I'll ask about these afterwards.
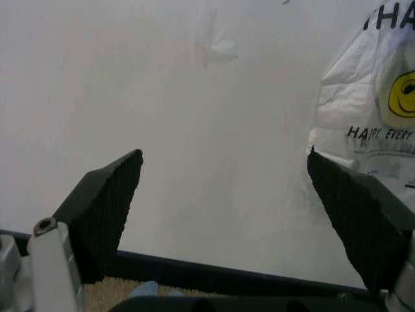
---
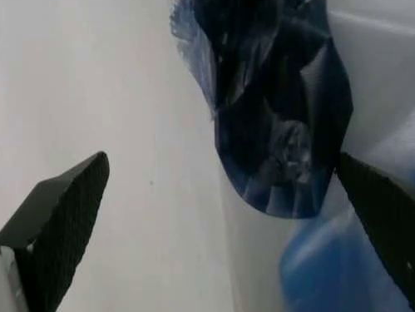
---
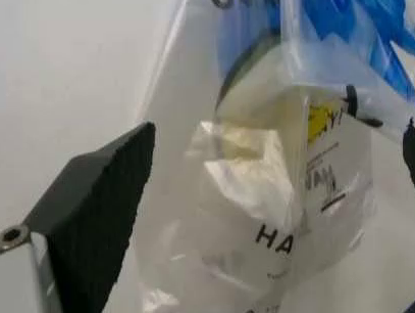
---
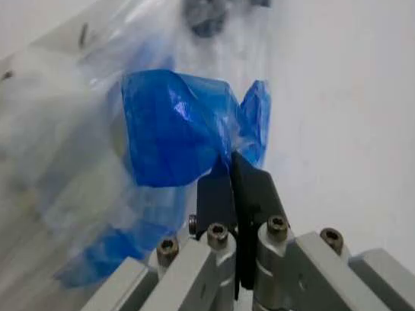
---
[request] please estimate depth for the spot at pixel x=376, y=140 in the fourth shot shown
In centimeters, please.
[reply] 23.2
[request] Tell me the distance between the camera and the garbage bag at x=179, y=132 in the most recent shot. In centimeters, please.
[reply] 12.8
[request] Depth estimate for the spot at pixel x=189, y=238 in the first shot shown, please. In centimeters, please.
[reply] 43.6
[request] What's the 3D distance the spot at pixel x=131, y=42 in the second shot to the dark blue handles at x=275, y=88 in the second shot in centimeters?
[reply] 12.4
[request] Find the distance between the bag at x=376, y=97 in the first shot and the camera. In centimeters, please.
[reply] 33.5
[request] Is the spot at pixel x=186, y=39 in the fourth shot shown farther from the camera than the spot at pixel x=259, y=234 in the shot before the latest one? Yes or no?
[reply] No
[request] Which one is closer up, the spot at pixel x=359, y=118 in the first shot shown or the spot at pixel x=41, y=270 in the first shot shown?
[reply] spot at pixel x=41, y=270 in the first shot shown
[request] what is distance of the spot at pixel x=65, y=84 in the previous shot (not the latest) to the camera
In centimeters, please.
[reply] 23.5
